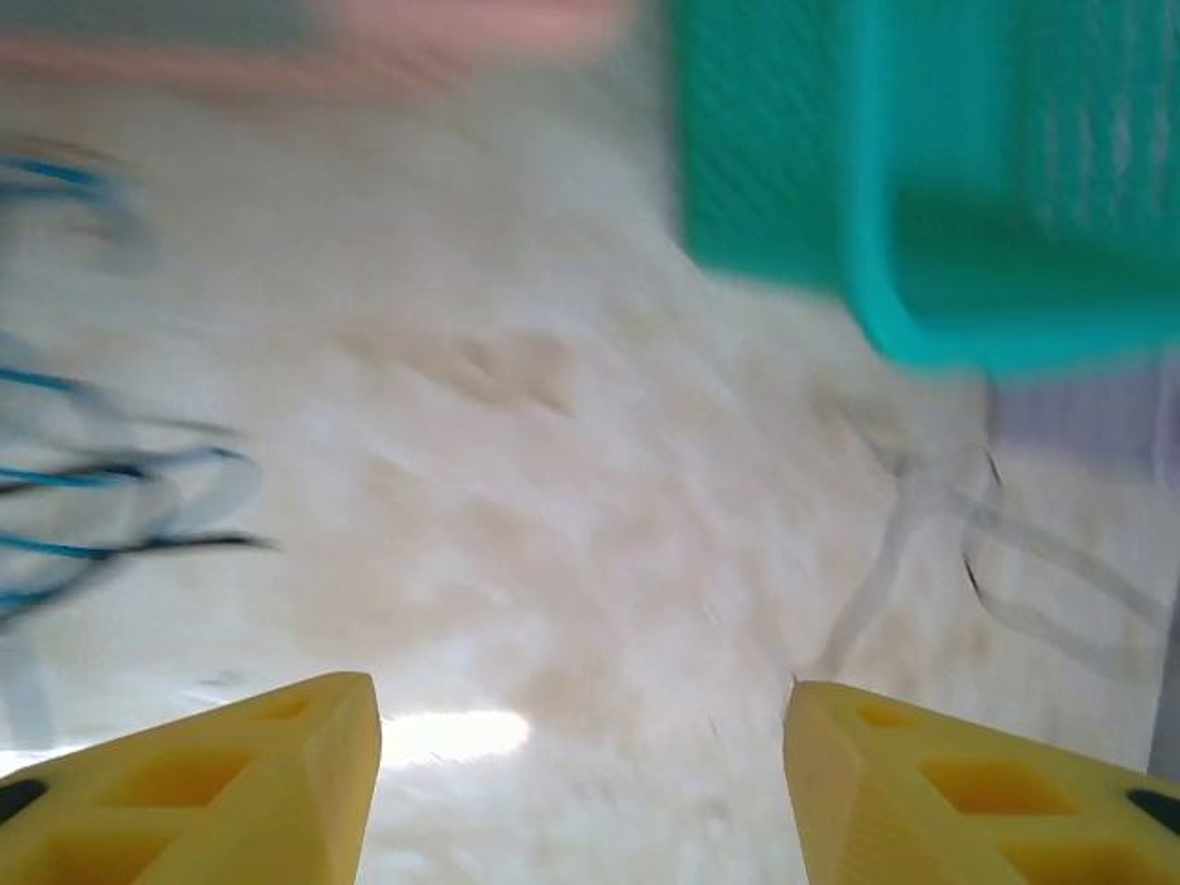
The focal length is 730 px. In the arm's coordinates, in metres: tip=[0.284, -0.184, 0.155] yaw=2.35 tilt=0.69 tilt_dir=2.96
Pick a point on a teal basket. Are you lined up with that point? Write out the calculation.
Teal basket: at (955, 166)
Where the gripper would land if lowered straight down: (312, 531)
Offset right in the picture: about 0.300 m
Offset up in the picture: about 0.150 m
Picture right, in the arm's axes = (cos(yaw), sin(yaw)) = (cos(2.35), sin(2.35)) = (-0.703, 0.711)
Picture up, in the arm's axes = (-sin(yaw), cos(yaw)) = (-0.711, -0.703)
Move = offset right * picture right + offset up * picture up = 0.300 * (-0.703, 0.711) + 0.150 * (-0.711, -0.703) = (-0.318, 0.108) m
New position = tip + move = (0.284, -0.184) + (-0.318, 0.108) = (-0.034, -0.076) m
Distance to move = sqrt((-0.318)^2 + 0.108^2) = 0.336 m
Lined up (within 0.02 m)? 0.336 >= 0.02, so no
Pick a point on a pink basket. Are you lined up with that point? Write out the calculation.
Pink basket: at (375, 45)
Where the gripper would land if lowered straight down: (312, 531)
Offset right in the picture: about 0.019 m
Offset up in the picture: about 0.140 m
Picture right, in the arm's axes = (cos(yaw), sin(yaw)) = (cos(2.35), sin(2.35)) = (-0.703, 0.711)
Picture up, in the arm's axes = (-sin(yaw), cos(yaw)) = (-0.711, -0.703)
Move = offset right * picture right + offset up * picture up = 0.019 * (-0.703, 0.711) + 0.140 * (-0.711, -0.703) = (-0.113, -0.085) m
New position = tip + move = (0.284, -0.184) + (-0.113, -0.085) = (0.171, -0.269) m
Distance to move = sqrt((-0.113)^2 + (-0.085)^2) = 0.141 m
Lined up (within 0.02 m)? 0.141 >= 0.02, so no
